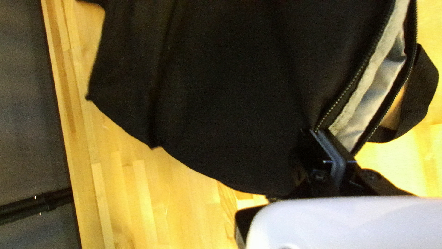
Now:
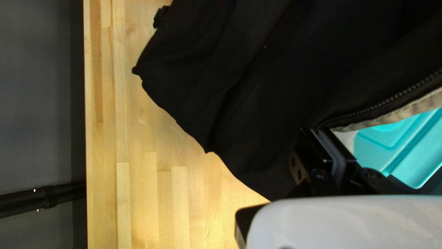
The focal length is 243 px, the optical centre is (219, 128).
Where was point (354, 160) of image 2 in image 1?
on the gripper
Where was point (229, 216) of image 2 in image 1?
[180, 196]
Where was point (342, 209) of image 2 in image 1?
on the gripper
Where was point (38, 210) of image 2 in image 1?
[40, 214]
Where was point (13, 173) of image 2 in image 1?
[14, 185]
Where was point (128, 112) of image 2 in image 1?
[93, 120]
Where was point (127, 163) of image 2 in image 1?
[99, 163]
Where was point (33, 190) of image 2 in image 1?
[34, 197]
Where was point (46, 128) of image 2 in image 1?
[38, 144]
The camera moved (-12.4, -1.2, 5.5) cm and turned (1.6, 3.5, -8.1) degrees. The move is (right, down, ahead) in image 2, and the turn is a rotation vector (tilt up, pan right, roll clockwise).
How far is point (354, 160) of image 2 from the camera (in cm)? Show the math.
In image 1: it moves with the camera, so can't triangulate
Estimated depth ≈ 12.0 cm
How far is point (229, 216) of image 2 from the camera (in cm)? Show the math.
In image 1: (180, 196)
Lens distortion: small
With the camera's turn undone = (180, 196) rotated by (-1.6, -3.5, 8.1) degrees = (154, 197)
Parallax in x = 154 - 229 = -75 px
Pixels from centre = 154 - 219 = -65 px
Depth = (focal length * move right - pixels from centre * move ahead) / parallax = (243 * (-12.4) - (-65) * 5.5) / (-75) = (-3013.2 - (-357.5)) / (-75) = -2655.7 / (-75) = 35.4 cm
